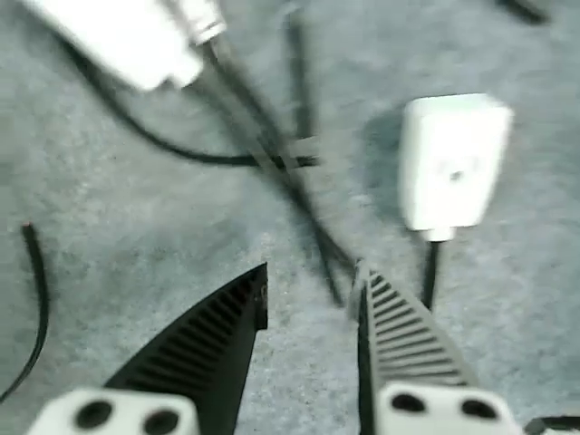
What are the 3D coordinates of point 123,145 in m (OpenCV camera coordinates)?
(-0.066, -0.029, 0.163)

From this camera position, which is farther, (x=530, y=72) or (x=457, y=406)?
(x=530, y=72)

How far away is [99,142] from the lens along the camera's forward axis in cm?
16.2

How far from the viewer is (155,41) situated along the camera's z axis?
0.129m

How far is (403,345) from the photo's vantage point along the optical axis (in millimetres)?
90

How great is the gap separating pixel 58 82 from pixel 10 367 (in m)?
0.158

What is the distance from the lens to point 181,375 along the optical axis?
3.34 inches

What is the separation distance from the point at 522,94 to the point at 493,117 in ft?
0.089

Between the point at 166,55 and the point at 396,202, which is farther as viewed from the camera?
the point at 396,202

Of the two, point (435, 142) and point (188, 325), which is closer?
point (188, 325)

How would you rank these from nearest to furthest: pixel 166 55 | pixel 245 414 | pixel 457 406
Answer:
pixel 457 406 → pixel 166 55 → pixel 245 414

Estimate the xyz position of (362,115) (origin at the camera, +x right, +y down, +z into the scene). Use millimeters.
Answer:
(28, -40, 157)

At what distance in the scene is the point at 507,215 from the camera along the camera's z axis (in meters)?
0.177

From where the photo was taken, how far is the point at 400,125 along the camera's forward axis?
159mm

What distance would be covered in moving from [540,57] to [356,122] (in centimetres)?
6.9

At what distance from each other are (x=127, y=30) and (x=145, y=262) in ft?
0.331

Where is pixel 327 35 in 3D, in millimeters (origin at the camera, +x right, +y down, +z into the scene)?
(13, -64, 145)

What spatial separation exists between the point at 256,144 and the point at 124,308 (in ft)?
0.346

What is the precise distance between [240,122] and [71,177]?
0.074 m

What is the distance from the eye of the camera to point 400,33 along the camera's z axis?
144 mm

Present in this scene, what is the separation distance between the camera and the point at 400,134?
6.31 inches

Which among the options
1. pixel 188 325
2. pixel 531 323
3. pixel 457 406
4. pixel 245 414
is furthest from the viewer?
pixel 245 414

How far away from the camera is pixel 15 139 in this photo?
162mm
